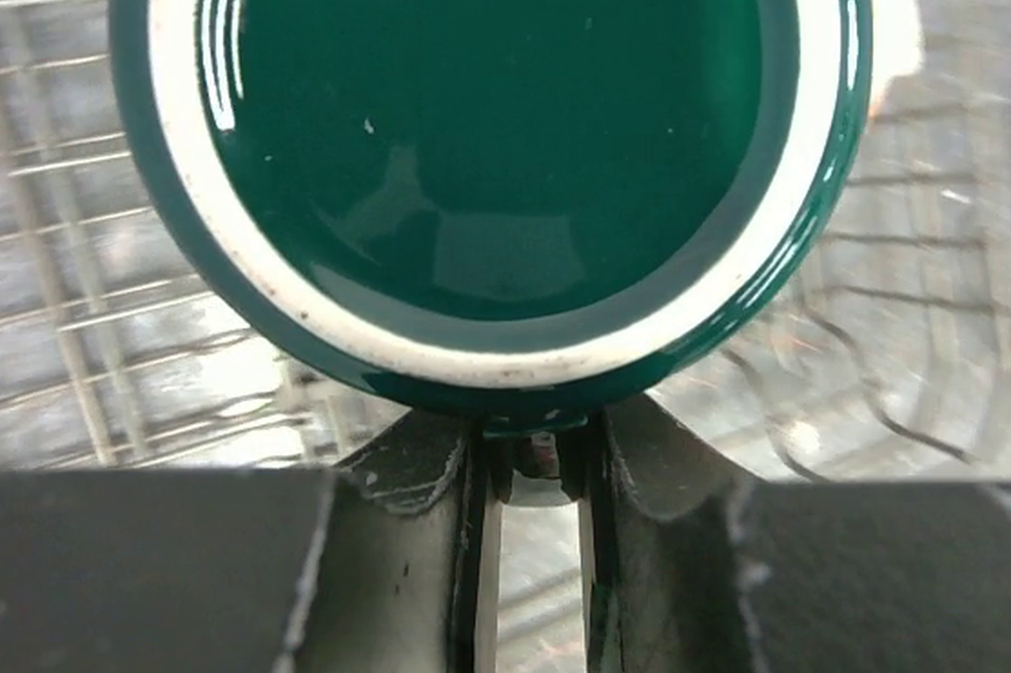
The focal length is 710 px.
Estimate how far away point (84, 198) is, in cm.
26.7
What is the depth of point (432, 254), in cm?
9.1
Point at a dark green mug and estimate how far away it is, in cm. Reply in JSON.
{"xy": [494, 95], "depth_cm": 8.9}
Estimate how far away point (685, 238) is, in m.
0.083
